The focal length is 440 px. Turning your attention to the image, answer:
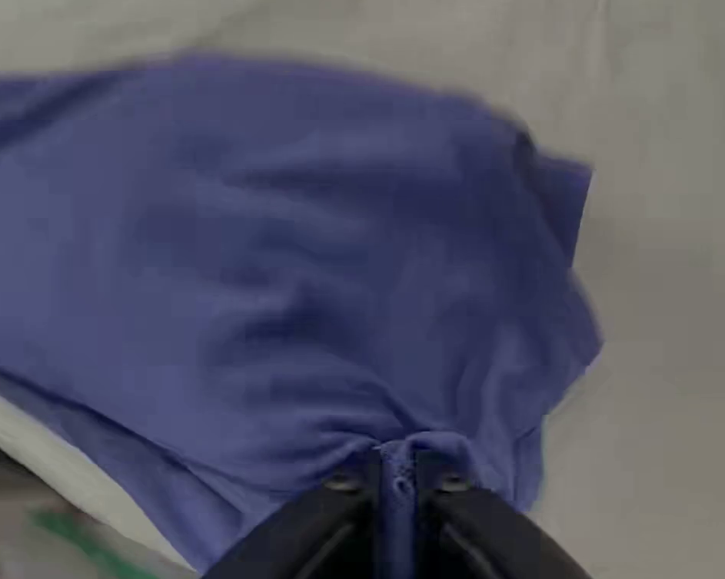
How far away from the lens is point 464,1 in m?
0.23

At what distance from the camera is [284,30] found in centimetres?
22.3

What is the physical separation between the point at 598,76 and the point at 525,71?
45 mm

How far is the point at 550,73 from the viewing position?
204mm

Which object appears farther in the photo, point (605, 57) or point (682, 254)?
point (605, 57)

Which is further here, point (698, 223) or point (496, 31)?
point (496, 31)

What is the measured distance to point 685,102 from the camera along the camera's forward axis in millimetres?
196

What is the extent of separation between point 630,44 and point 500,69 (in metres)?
0.10

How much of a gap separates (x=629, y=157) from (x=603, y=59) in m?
0.07

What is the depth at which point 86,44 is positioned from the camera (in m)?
0.24

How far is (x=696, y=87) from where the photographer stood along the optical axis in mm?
200

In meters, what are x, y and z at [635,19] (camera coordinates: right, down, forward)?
(0.184, -0.183, 0.219)

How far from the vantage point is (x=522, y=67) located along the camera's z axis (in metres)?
0.21

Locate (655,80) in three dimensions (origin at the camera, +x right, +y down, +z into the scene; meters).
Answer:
(0.174, -0.125, 0.202)

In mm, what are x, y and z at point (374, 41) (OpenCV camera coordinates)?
(5, -137, 216)

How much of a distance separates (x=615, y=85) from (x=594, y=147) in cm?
5.3

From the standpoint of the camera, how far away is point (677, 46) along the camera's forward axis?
211 mm

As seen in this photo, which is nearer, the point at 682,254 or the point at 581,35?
the point at 682,254

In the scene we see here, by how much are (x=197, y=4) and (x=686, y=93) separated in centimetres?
32.1

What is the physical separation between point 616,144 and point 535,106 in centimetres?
4.7

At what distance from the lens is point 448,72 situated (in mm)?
206
